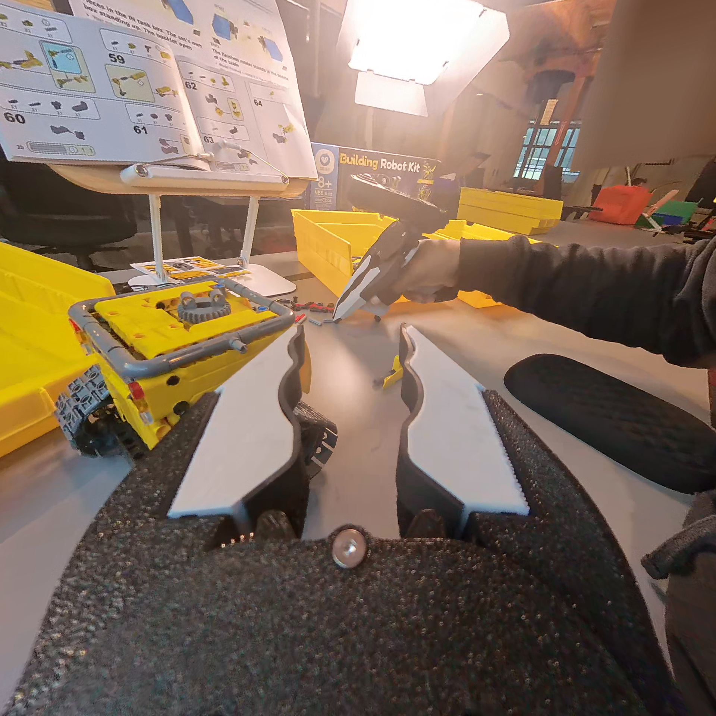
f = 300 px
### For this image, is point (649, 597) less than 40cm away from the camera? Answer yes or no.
Yes

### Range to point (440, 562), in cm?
I'd say 5.0cm.

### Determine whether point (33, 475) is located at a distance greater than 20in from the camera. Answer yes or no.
No

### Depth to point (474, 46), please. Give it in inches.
22.2in from the camera.

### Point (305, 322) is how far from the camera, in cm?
Around 42.9cm.

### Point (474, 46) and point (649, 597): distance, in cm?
Looks like 82.4cm.

